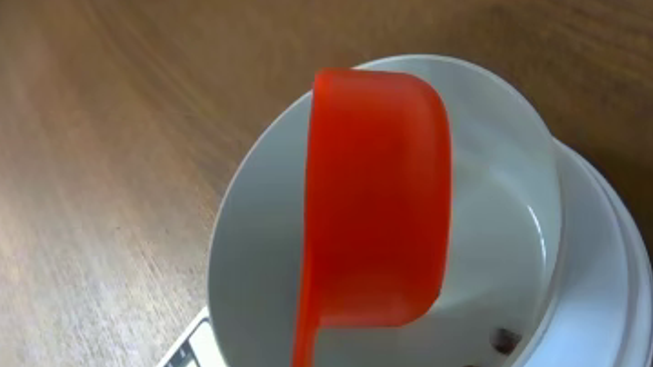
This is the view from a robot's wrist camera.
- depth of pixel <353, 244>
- About 11.4 cm.
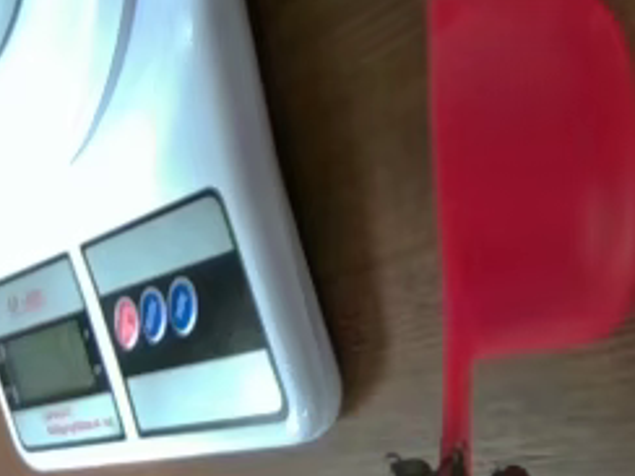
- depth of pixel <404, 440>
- About 19.3 cm.
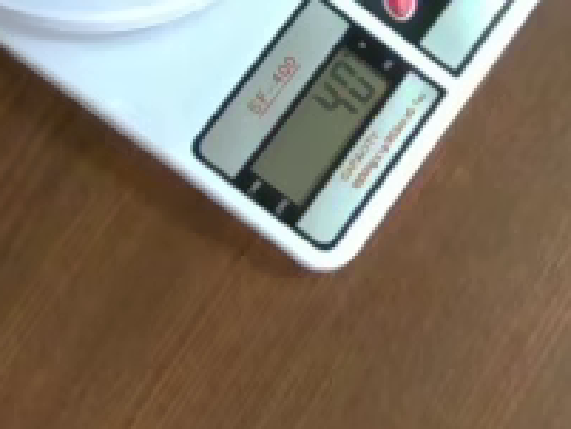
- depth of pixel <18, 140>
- About 31.9 cm.
